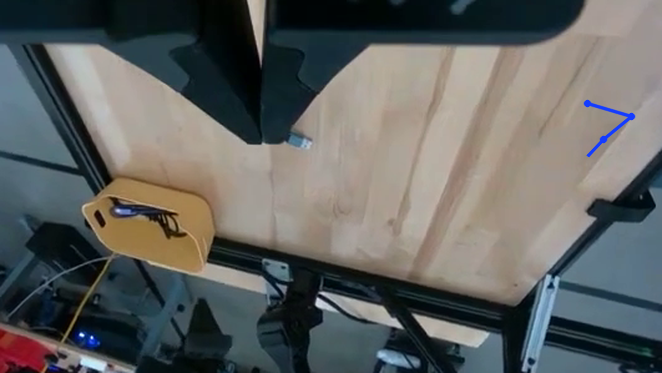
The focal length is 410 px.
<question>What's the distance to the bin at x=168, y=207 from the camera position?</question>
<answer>24.4 inches</answer>
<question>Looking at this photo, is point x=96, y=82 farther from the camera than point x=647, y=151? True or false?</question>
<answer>true</answer>
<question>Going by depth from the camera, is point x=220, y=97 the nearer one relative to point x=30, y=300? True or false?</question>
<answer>true</answer>
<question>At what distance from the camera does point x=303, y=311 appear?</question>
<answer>26.2 inches</answer>
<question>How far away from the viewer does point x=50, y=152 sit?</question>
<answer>82.2 inches</answer>
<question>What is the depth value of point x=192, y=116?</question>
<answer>20.7 inches</answer>
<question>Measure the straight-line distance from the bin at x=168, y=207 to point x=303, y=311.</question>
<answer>10.9 inches</answer>
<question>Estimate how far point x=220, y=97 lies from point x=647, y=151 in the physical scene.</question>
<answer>19.2 inches</answer>
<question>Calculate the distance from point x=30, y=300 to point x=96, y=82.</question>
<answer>132.6 inches</answer>
